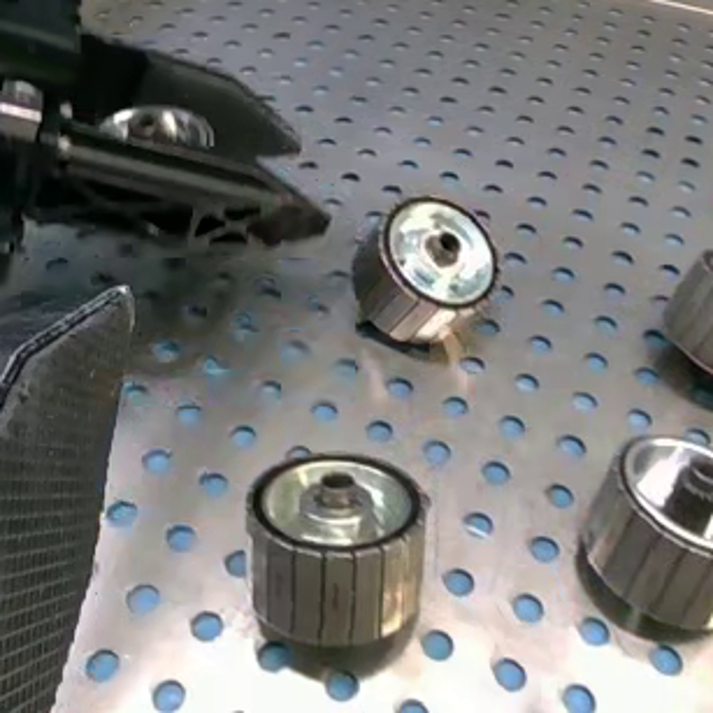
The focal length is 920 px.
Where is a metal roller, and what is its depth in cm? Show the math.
Pixel: (337, 523)
Opposite edges: (336, 456), (336, 646)
Size in the image = 646 - 456 = 190 px
True size ~ 3.7 cm
Depth = focal length * true size / size in the image = 920 * 3.7 / 190 = 17.9 cm
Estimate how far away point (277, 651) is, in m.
0.190
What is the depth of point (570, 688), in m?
0.190
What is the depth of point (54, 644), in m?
0.077
